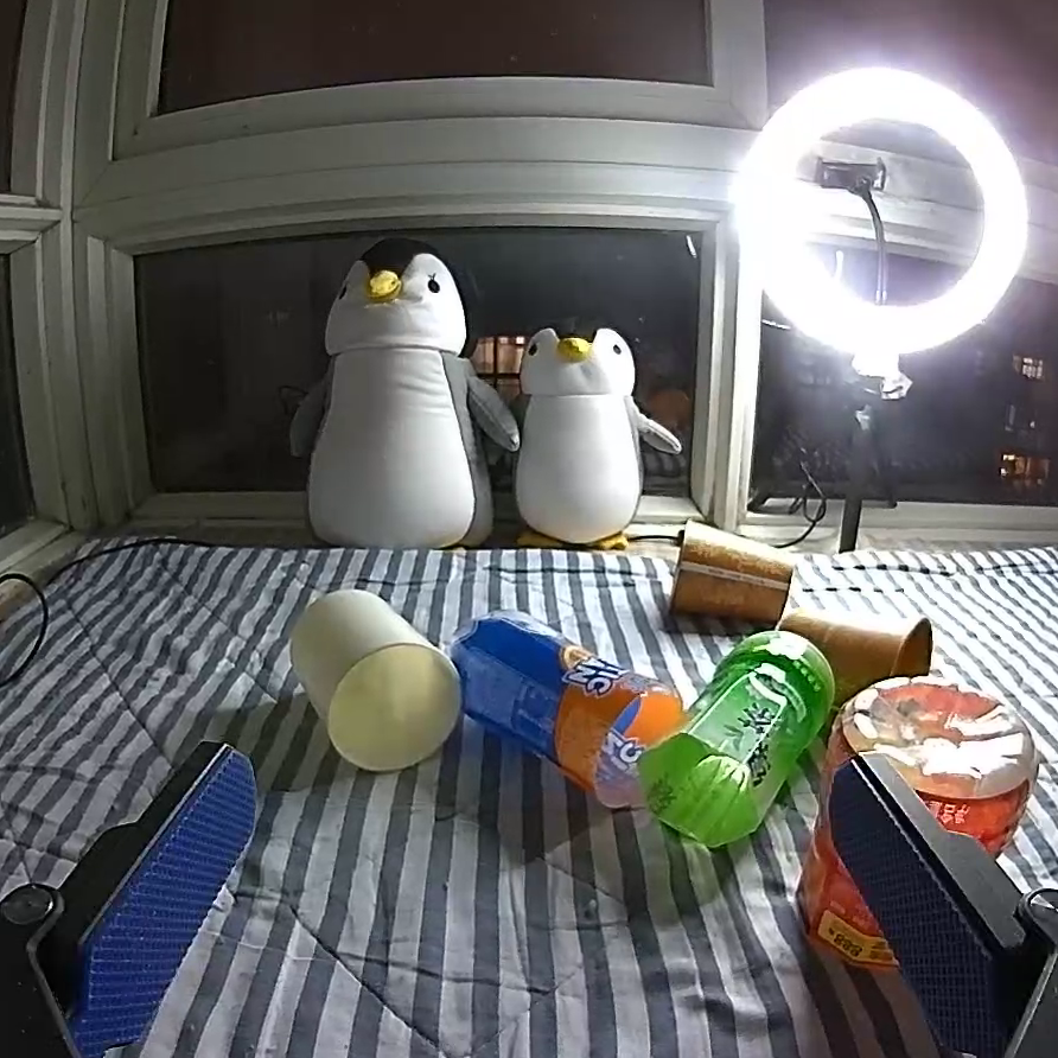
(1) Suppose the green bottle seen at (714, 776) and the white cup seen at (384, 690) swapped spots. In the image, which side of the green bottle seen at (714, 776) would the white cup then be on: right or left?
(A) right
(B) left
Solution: A
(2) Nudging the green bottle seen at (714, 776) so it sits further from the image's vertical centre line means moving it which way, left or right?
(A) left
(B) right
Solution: B
